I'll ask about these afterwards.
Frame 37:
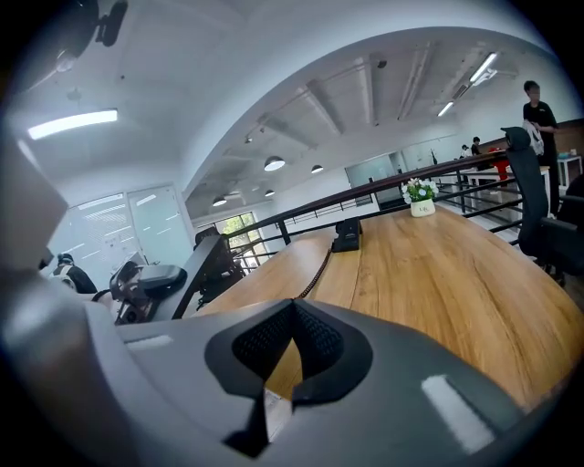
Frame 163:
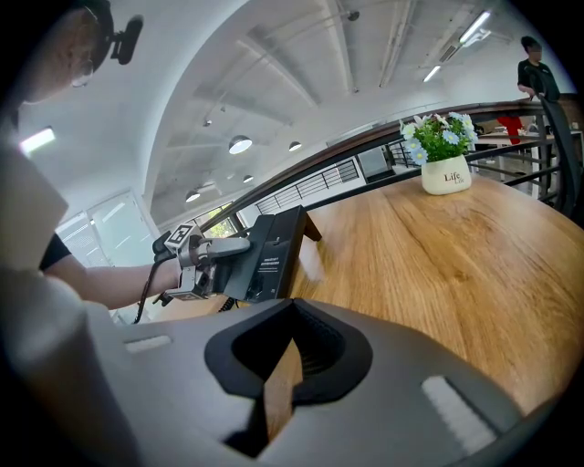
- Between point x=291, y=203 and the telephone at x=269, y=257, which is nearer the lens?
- The telephone at x=269, y=257
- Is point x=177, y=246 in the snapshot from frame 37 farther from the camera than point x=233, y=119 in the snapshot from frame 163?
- No
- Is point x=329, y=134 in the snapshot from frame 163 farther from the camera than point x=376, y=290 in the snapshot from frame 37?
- Yes
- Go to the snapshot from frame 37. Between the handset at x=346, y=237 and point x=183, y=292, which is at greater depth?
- The handset at x=346, y=237
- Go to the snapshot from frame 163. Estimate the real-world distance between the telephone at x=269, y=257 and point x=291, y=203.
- 576.3 centimeters
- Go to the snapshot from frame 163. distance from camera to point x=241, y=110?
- 263.6 centimeters
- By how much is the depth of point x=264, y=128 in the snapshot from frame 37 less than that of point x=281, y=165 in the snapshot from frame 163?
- 210.7 centimeters
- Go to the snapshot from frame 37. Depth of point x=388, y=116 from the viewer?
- 307.8 centimeters
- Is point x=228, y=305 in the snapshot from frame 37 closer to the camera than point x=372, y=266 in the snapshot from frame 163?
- No
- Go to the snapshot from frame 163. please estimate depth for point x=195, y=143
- 280.6 centimeters
